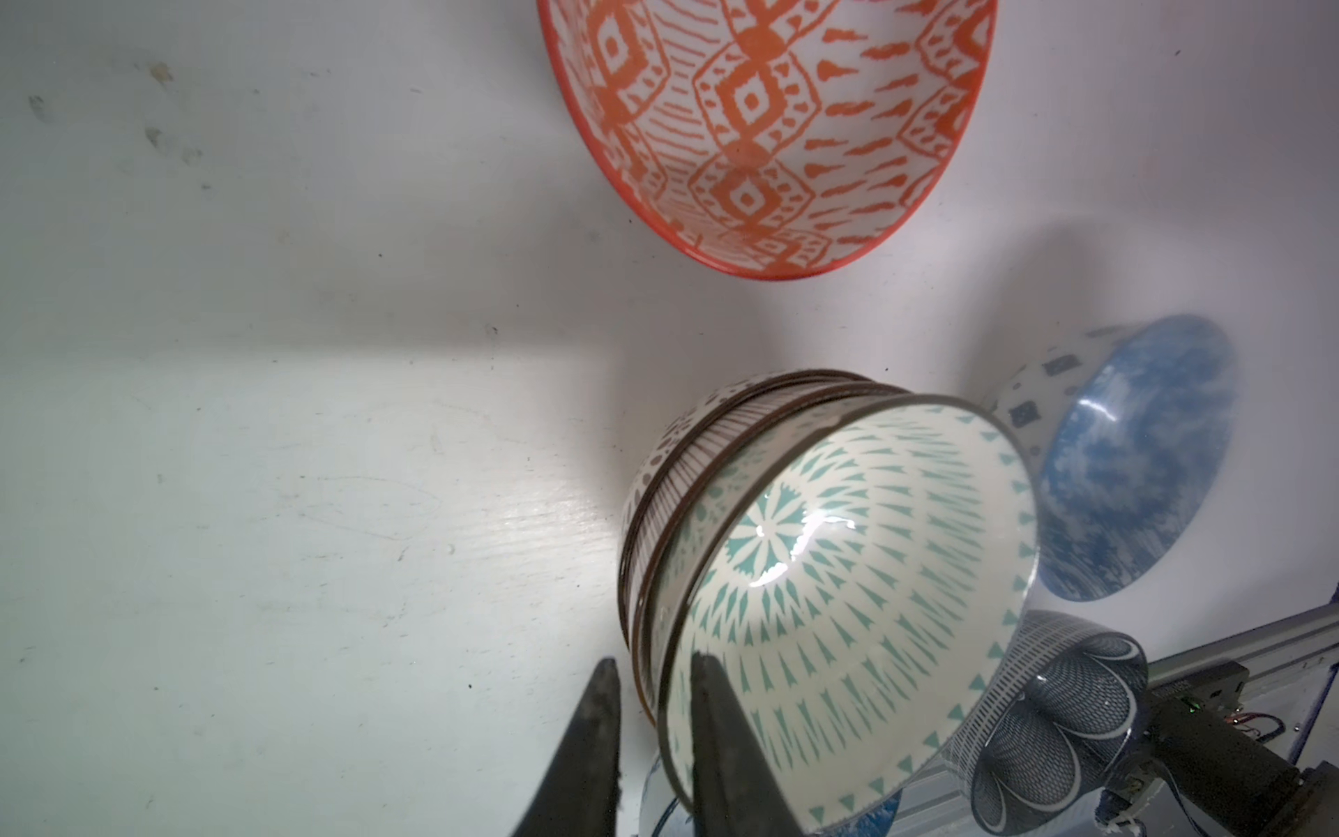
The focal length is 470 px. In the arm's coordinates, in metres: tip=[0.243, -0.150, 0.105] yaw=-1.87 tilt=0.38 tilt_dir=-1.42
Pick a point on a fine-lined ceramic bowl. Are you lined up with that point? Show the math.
Fine-lined ceramic bowl: pixel (769, 123)
Going straight down, the gripper lands at: (652, 656)
Gap right in the image ≈ 0.069 m
Gap up in the image ≈ 0.115 m
Image right, in the arm's axes = (cos(yaw), sin(yaw)) = (cos(-1.87), sin(-1.87)) = (-0.295, -0.956)
Image up, in the arm's axes = (-sin(yaw), cos(yaw)) = (0.956, -0.295)
Move = gap right × image right + gap up × image up = 0.069 × (-0.295, -0.956) + 0.115 × (0.956, -0.295) = (0.090, -0.100) m
New position = tip + move = (0.243, -0.150) + (0.090, -0.100) = (0.333, -0.250) m
Length of the move = √(0.090² + (-0.100)²) = 0.135 m
Lined up (within 0.02 m)? 0.135 ≥ 0.02, so no
